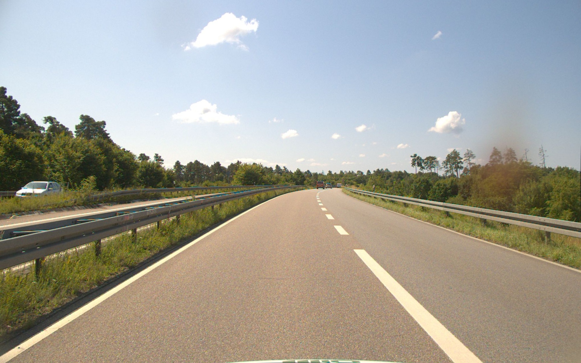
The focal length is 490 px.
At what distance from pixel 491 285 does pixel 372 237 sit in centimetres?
608

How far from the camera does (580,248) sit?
37.0 ft

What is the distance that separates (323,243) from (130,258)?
4.90 meters

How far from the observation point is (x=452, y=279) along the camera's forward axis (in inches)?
311

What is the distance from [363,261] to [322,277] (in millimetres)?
1921

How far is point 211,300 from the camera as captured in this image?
245 inches

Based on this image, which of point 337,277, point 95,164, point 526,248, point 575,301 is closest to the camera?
point 575,301

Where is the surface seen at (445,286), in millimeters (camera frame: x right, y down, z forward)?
(2262, 1538, 7345)

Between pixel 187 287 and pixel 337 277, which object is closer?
pixel 187 287

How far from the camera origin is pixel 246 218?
19.5 metres

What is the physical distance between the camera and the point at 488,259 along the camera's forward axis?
9954 millimetres

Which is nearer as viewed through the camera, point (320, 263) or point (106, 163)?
point (320, 263)

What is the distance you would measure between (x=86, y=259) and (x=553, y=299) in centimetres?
690

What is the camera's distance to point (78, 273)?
709cm

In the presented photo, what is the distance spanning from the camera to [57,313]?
18.4ft

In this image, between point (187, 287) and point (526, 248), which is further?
point (526, 248)

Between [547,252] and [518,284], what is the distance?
11.8ft

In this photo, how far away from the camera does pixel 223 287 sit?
6994 millimetres

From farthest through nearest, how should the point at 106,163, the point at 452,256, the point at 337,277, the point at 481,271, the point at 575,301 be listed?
the point at 106,163 → the point at 452,256 → the point at 481,271 → the point at 337,277 → the point at 575,301

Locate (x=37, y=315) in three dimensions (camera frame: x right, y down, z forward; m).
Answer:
(-2.76, 1.40, 5.23)

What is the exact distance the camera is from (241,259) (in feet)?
31.1

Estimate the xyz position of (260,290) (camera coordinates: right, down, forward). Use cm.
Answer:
(-49, 150, 686)

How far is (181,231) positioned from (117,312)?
7094 mm
